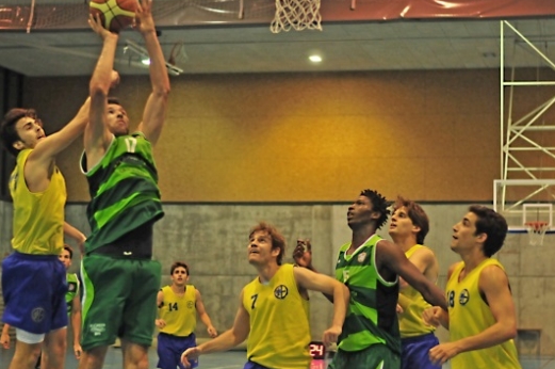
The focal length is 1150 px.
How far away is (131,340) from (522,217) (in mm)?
19257

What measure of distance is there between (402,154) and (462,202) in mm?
1910

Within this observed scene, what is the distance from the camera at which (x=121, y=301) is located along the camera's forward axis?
689cm

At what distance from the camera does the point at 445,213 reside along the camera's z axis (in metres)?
27.8

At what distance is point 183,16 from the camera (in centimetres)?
2079

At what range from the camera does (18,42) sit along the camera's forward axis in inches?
1016

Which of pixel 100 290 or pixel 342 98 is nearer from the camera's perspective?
pixel 100 290

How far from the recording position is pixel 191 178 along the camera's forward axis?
96.6 ft

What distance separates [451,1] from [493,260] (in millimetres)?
13943

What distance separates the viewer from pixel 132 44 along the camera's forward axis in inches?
962

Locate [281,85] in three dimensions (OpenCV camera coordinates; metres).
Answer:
(0.11, -2.49, 29.12)

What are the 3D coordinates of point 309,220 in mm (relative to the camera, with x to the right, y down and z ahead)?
(793, 885, 28619)

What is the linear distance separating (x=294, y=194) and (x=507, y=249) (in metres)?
5.40

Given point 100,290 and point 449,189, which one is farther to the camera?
point 449,189

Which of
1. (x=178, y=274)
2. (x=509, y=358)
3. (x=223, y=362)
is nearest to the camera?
(x=509, y=358)

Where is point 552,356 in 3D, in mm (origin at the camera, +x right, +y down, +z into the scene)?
(6410, 4013, 26893)

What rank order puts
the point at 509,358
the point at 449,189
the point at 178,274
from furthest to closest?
the point at 449,189 → the point at 178,274 → the point at 509,358

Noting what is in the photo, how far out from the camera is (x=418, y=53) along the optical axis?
26637mm

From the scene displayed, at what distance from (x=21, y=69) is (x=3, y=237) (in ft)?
14.0

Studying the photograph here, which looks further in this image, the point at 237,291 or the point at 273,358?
the point at 237,291

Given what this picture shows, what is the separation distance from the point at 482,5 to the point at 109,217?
46.2 ft

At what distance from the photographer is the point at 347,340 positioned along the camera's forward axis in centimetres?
759

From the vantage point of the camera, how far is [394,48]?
2610 centimetres
